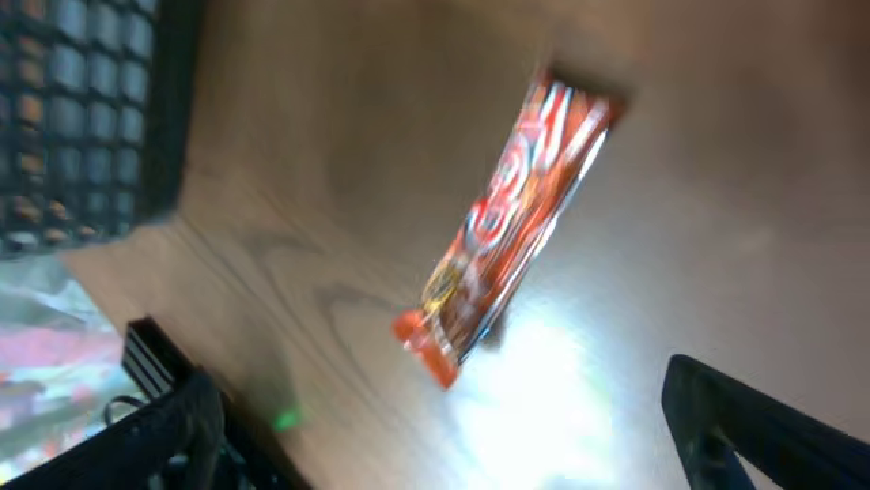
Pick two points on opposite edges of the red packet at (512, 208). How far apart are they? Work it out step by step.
Actual span ~ 16.3 cm
Edges: (423, 361), (582, 90)
Apparent span = sqrt((582 - 423)**2 + (361 - 90)**2) = 314 px
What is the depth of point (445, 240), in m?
0.274
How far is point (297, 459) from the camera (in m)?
0.371
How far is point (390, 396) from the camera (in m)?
0.309
